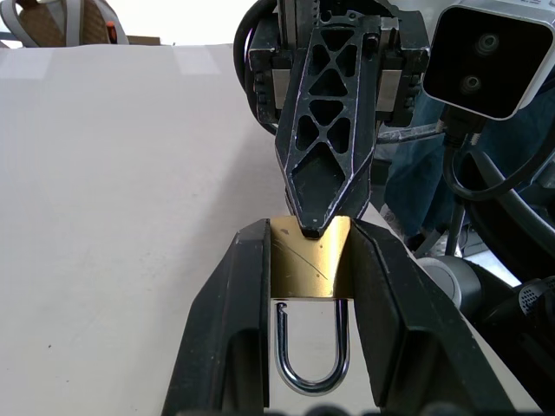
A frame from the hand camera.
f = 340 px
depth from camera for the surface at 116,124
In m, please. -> Estimated at 0.376 meters.
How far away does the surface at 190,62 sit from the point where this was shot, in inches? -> Estimated at 20.5 inches.
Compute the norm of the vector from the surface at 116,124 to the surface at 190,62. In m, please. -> Around 0.203 meters, point to point.
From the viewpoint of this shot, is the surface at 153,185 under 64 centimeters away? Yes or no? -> Yes
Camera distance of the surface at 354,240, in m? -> Depth: 0.087 meters.
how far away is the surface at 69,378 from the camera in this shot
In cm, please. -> Maybe 18.3 centimeters.
